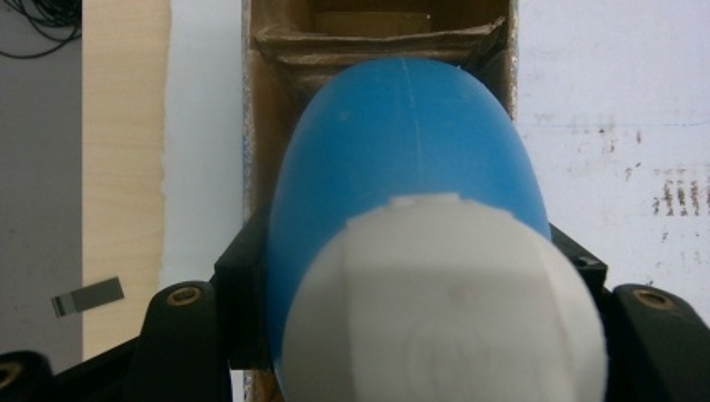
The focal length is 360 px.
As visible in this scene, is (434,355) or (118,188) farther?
(118,188)

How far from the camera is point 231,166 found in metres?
0.31

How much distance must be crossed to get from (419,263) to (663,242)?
0.35m

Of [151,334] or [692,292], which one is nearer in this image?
[151,334]

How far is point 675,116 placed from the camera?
0.30 metres

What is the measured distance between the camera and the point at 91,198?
0.33 m

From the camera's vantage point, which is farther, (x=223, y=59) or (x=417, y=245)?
(x=223, y=59)

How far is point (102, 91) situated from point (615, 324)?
39.7 centimetres

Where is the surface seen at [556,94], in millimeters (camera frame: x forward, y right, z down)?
(304, 169, -90)

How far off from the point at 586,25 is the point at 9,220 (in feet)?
4.41

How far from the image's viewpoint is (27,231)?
98.5cm

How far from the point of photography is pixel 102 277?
328 millimetres

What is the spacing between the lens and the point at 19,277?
988 millimetres

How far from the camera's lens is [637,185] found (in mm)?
304

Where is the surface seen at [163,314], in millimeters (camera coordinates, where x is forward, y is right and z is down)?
(75, -40, 23)

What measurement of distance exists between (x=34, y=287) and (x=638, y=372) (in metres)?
1.33

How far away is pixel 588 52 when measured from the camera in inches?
11.95

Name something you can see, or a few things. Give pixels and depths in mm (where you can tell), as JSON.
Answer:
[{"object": "blue bottle", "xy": [402, 158]}, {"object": "white cap", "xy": [444, 309], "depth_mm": 59}]
